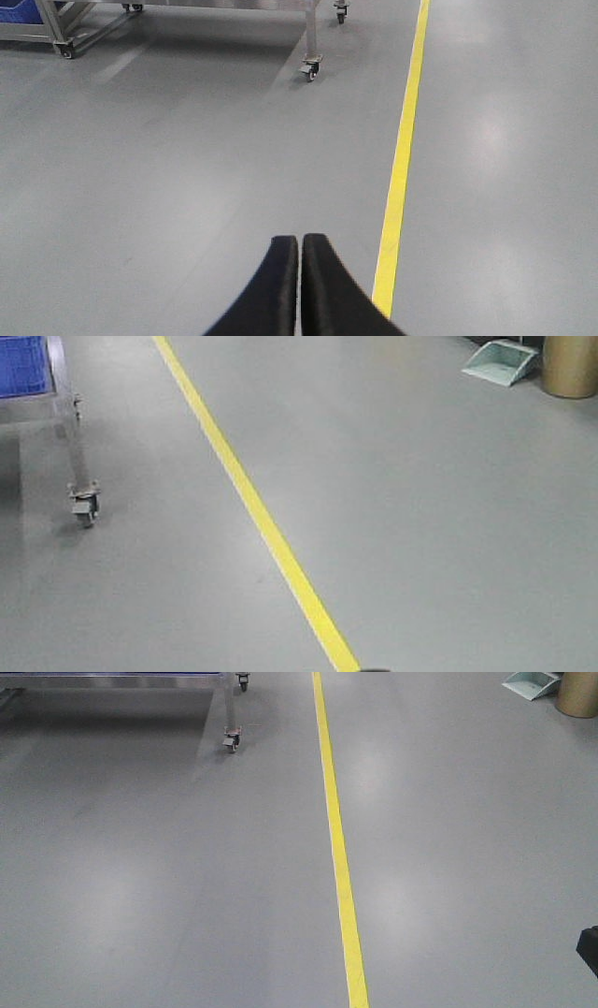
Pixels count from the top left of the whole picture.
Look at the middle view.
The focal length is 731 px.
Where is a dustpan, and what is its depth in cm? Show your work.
Position in the image: (499, 360)
Edge pixels: (474, 353), (533, 372)
Apparent span = sqrt((533 - 474)^2 + (372 - 353)^2) = 62 px
Actual span: about 27.9 cm
Distance from the camera = focal length * actual span / apparent span = 731 * 27.9 / 62 = 328.9 cm
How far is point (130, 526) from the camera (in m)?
2.10
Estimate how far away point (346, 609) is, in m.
1.78
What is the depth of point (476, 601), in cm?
182.4
